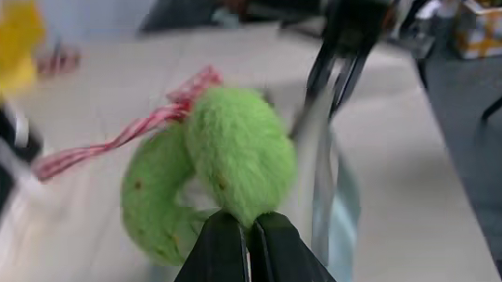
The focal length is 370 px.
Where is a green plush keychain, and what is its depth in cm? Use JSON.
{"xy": [232, 145], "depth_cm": 9.0}
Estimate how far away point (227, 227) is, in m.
0.08
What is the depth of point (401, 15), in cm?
25.0
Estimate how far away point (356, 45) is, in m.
0.25
